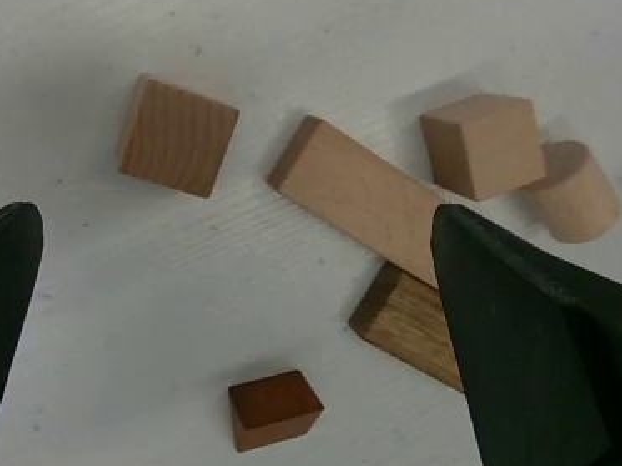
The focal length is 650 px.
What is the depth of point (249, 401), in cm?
23.7
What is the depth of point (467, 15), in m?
0.244
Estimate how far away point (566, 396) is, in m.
0.086
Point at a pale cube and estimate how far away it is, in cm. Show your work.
Location: (486, 147)
Edge pixels: (430, 159), (538, 132)
Size in the image = sqrt((538 - 430)^2 + (159 - 132)^2) = 111 px
Physical size: about 3.9 cm
Depth = focal length * physical size / size in the image = 650 * 3.9 / 111 = 22.8 cm
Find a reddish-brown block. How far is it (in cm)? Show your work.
Location: (277, 408)
Edge pixels: (232, 420), (317, 398)
Size in the image = sqrt((317 - 232)^2 + (420 - 398)^2) = 88 px
Physical size: about 3.2 cm
Depth = focal length * physical size / size in the image = 650 * 3.2 / 88 = 23.6 cm
